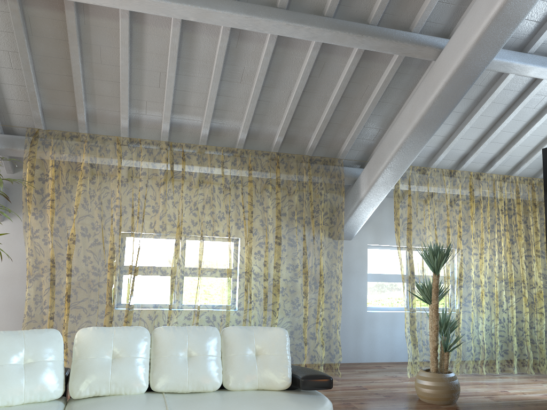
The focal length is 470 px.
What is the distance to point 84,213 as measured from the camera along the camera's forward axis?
35.5ft

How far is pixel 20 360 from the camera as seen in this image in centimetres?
284

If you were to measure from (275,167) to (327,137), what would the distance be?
5717mm

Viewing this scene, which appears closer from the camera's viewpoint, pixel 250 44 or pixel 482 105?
pixel 250 44

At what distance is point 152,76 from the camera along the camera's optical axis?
4.61 m

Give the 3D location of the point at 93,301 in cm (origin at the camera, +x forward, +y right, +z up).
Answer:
(1036, -394, -211)

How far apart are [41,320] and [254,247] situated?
192 inches

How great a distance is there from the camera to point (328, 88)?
194 inches

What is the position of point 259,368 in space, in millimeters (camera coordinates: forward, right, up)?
(3251, -97, -1124)

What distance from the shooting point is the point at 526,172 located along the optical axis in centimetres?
659

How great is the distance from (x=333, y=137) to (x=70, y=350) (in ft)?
25.3

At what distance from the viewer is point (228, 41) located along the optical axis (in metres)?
4.35

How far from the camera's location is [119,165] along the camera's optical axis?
15.1m

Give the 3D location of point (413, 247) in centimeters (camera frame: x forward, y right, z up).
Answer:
(1143, 338, -102)

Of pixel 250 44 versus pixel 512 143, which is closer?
pixel 250 44

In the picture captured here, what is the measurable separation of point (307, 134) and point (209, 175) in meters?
6.06

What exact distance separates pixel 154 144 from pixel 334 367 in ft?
21.6

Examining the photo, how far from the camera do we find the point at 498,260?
1236cm

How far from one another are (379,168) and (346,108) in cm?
76

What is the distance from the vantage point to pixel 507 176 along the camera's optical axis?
12573 mm

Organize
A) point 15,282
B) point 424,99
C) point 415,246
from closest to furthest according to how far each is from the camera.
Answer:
point 424,99 < point 15,282 < point 415,246

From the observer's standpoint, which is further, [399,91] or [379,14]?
[399,91]

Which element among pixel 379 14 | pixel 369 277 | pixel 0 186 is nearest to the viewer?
pixel 0 186
